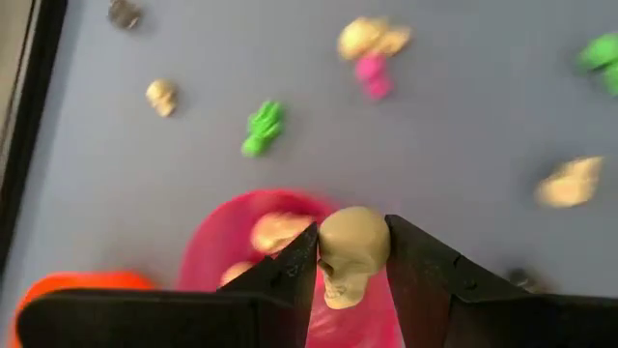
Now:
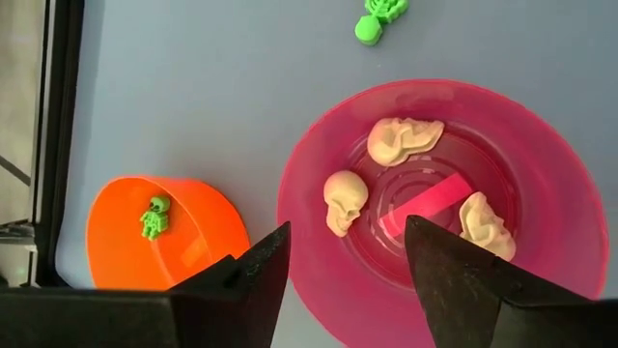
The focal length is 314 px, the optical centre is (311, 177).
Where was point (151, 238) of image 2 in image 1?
hidden
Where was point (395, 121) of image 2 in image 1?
[274, 215]
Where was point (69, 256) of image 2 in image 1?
out of view
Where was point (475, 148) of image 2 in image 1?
hidden
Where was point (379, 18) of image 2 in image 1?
[261, 137]
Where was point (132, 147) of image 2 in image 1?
[72, 243]
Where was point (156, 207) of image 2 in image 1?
hidden
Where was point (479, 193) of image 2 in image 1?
hidden
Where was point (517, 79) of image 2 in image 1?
[360, 179]
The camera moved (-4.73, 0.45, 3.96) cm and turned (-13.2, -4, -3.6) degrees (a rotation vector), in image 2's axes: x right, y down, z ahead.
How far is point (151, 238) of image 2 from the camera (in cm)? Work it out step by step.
Match in image 1: hidden, so can't triangulate
Depth ≈ 23.4 cm
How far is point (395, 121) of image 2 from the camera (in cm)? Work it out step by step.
Match in image 1: (274, 215)
Lens distortion: small
Without the rotation = (274, 215) rotated by (13.2, 4, 3.6) degrees = (296, 141)
Parallax in x = 296 − 395 = -99 px
Pixels from centre = 296 − 311 = -15 px
Depth = (focal length × move right − pixels from centre × move ahead) ÷ parallax = (314 × (-4.73) − (-15) × 3.96) ÷ (-99) = (-1485.22 − (-59.4)) ÷ (-99) = -1425.82 ÷ (-99) = 14.4 cm
